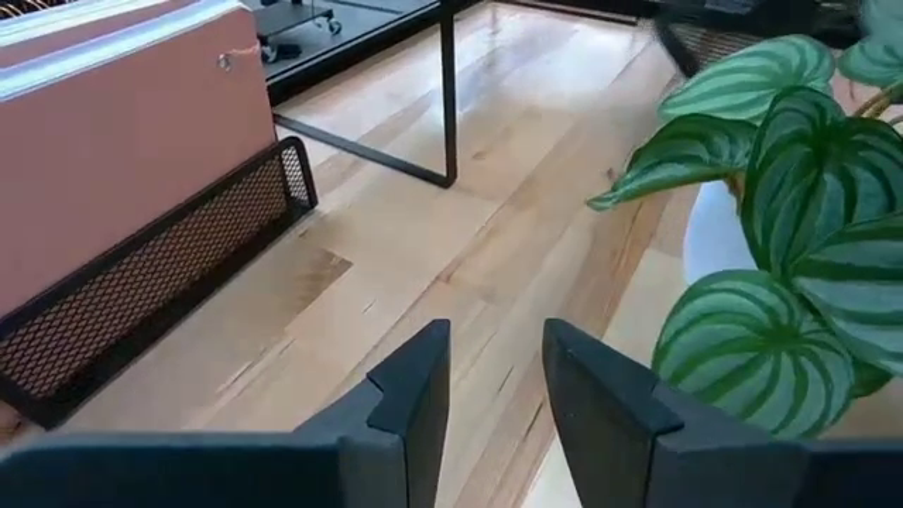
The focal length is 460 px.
In which direction and by how much should the end effector translate sideways to align with the black shelf leg at pixel (447, 85)?
left 1.5 centimeters
How far off is the black shelf leg at pixel (447, 85) from whoever took this picture?
28.1 centimeters
State the up/down offset of the black shelf leg at pixel (447, 85) from the gripper's pointing line in the gripper's frame.
up 6.0 centimeters
